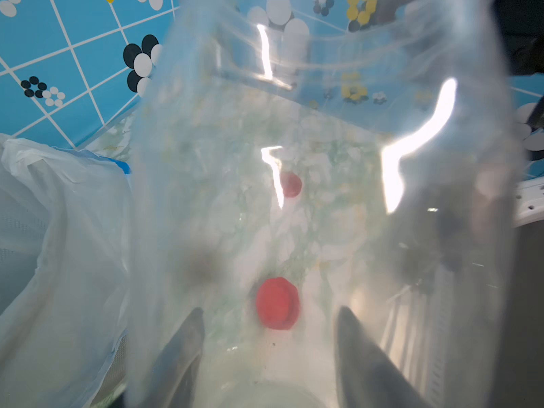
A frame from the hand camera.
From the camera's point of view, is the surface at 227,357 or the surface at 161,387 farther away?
the surface at 227,357
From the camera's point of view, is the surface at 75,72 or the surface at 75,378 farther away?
the surface at 75,72
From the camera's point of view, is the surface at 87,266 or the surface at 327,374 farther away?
the surface at 87,266
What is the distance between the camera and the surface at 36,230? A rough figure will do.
approximately 0.28 meters
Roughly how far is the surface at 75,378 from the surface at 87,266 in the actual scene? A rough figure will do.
approximately 0.08 meters
